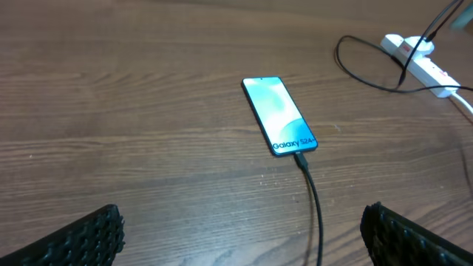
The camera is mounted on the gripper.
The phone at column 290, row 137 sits 10.7 inches from the gripper's fingertips.
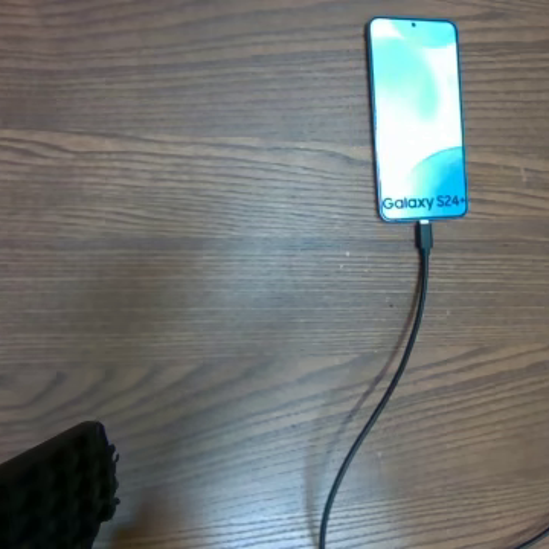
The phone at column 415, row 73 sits 13.9 inches from the gripper's fingertips.
